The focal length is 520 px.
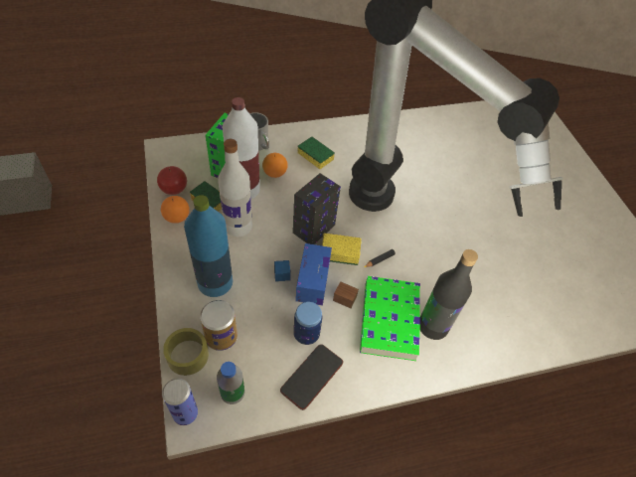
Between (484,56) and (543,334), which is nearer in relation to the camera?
(484,56)

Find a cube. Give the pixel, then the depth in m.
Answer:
(282,270), 1.293 m

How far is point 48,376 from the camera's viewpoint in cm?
184.3

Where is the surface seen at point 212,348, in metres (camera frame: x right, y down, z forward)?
(-0.242, 0.251, 1.193)

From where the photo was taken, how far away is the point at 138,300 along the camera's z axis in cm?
204.3

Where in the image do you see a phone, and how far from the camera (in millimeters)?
(311, 377), 1166 millimeters

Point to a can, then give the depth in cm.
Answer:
[219, 325], 111.5 cm

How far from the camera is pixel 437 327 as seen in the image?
3.937 ft

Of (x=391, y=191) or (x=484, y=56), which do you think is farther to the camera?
(x=391, y=191)

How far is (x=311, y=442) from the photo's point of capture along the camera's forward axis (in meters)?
1.765

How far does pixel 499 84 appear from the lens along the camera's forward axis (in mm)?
1109

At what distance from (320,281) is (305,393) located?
0.258 metres

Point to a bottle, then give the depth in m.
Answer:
(231, 383), 1.047 m

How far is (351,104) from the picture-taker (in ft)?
9.290

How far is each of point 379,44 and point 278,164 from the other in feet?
1.581

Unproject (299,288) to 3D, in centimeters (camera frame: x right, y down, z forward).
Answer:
(-4.4, 11.9, 123.6)

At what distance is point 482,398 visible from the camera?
1.895 meters

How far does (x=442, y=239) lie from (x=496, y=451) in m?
0.851

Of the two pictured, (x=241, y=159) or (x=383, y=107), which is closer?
(x=383, y=107)

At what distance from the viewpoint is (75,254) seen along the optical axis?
2.149 meters

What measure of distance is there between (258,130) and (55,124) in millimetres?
1576
